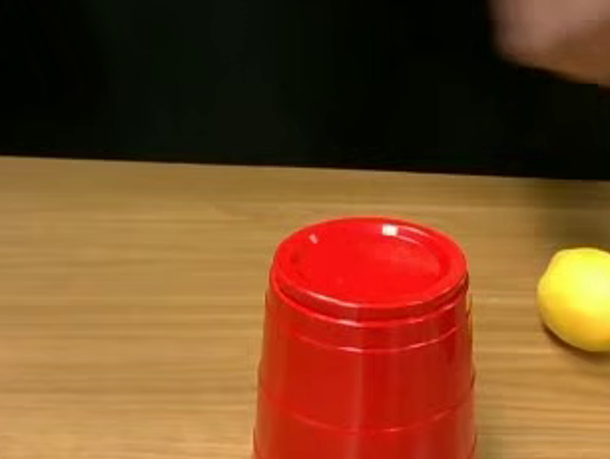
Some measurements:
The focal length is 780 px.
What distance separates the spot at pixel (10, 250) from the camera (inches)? About 19.7 in
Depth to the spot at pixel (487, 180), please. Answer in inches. About 23.7 in
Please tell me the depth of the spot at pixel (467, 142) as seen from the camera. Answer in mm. About 670 mm
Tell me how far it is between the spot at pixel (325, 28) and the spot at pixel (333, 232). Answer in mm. About 431 mm
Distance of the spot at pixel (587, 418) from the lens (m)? About 0.341 m
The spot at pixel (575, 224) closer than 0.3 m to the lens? No
